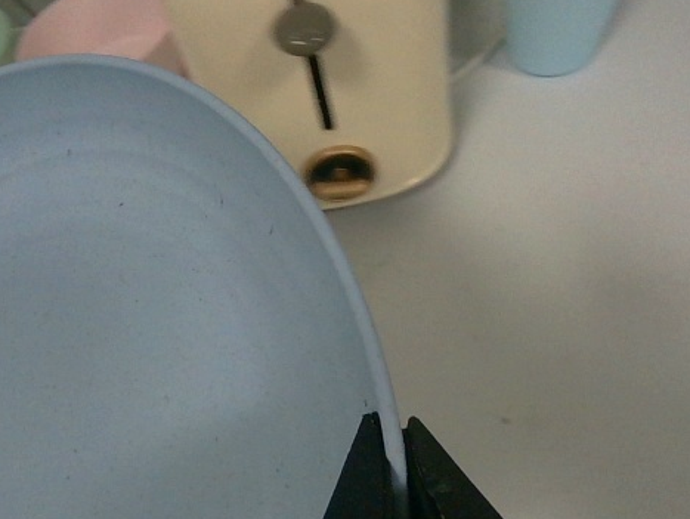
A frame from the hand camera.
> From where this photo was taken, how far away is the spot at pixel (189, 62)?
27.5 centimetres
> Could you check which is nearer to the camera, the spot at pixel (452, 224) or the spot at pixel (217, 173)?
the spot at pixel (217, 173)
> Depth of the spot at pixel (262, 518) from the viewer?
11.1 centimetres
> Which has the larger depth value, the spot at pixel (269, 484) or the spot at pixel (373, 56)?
the spot at pixel (373, 56)
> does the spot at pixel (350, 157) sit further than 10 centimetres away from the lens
yep
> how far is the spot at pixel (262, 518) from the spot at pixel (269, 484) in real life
0.7 centimetres
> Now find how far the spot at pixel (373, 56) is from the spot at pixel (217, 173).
15.3 centimetres
